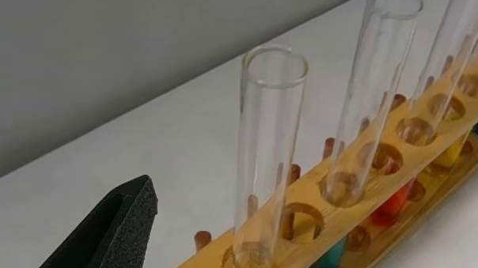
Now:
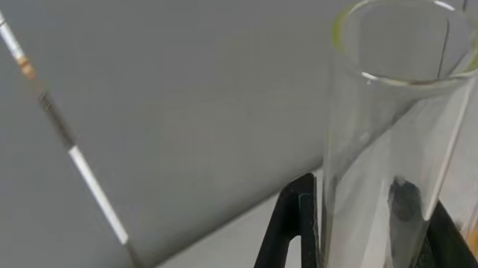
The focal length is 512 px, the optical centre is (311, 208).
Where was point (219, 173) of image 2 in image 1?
[84, 45]
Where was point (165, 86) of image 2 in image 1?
out of view
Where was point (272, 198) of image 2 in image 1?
[160, 96]
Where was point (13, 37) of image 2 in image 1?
out of view
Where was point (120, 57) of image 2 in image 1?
out of view
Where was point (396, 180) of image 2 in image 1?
moved
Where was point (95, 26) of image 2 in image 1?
out of view
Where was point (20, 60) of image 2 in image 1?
out of view
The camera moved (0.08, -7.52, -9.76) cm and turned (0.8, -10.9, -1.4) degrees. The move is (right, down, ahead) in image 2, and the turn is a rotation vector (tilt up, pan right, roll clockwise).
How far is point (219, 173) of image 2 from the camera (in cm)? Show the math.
In image 1: (84, 45)
Lens distortion: small
With the camera's turn undone = (84, 45) rotated by (-0.8, 10.9, 1.4) degrees = (197, 59)
Shift in y = 59 - 173 = -114 px
Pixels from centre = 59 - 208 = -149 px
Depth = (focal length × move down - pixels from centre × move ahead) / shift = (512 × (-7.52) - (-149) × (-9.76)) / (-114) = (-3850.24 - 1454.24) / (-114) = -5304.48 / (-114) = 46.5 cm
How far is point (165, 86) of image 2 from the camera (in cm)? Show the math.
In image 1: out of view, so can't triangulate
Depth by eye ≈ 36.6 cm
